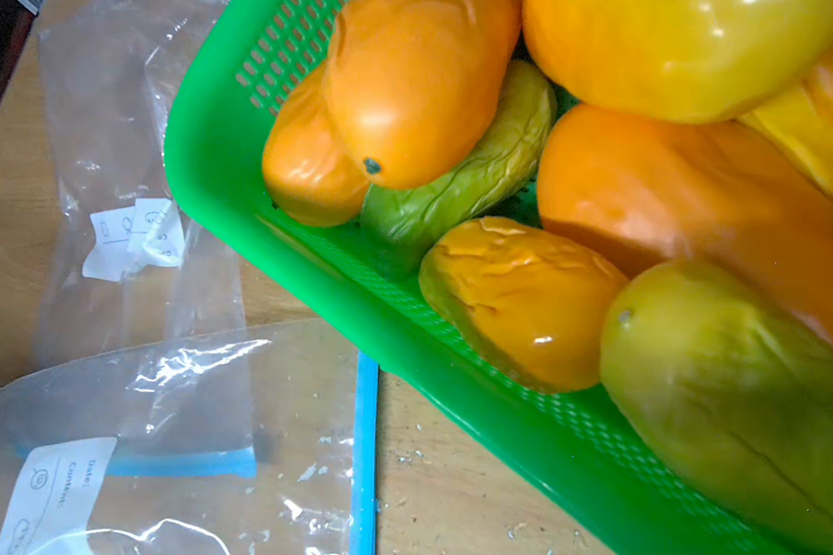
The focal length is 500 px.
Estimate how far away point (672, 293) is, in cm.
14.5
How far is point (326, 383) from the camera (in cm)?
29.1
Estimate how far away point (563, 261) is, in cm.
17.9
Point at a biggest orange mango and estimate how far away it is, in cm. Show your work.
Location: (428, 23)
Edges: (344, 7), (508, 61)
Size in pixels = √((508 - 344)² + (61 - 7)²) = 173 px
Actual size ≈ 6.9 cm
Distance from the camera = focal length · actual size / size in pixels = 500 · 6.9 / 173 = 19.9 cm
